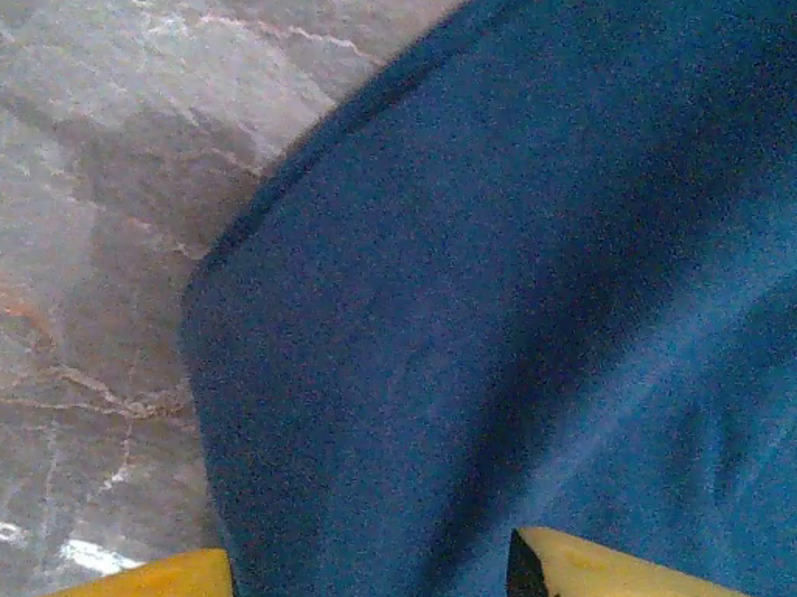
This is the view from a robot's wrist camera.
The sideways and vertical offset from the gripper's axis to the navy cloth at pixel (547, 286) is 0.04 m right and 0.02 m up.
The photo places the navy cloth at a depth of 0.13 m.
